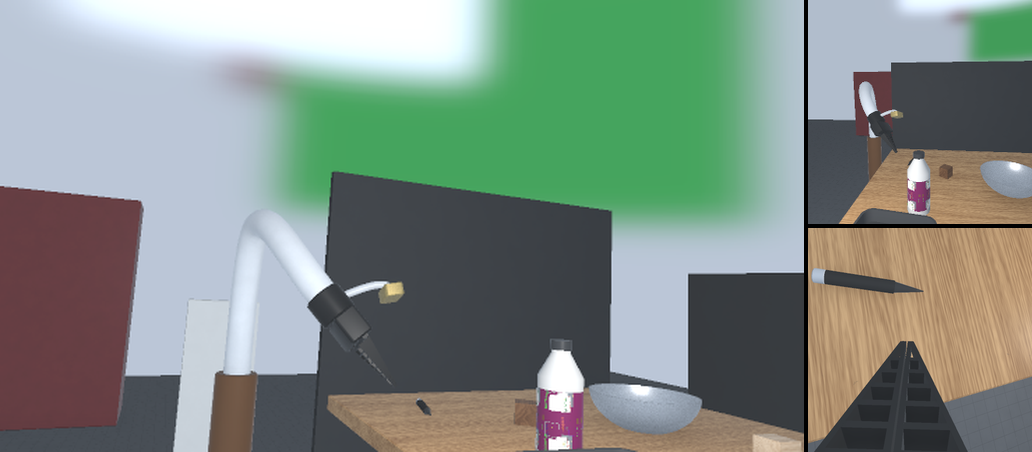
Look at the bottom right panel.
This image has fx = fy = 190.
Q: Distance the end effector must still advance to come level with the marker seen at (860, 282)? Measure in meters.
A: Approximately 0.057m.
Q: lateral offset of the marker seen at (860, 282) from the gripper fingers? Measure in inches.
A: Left: 1.9in.
